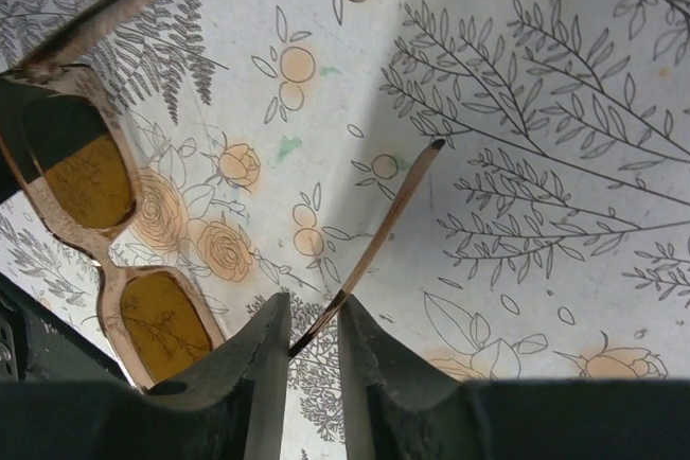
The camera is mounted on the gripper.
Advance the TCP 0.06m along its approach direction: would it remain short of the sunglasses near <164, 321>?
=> no
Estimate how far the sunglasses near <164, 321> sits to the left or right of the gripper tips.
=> left by 0.075m
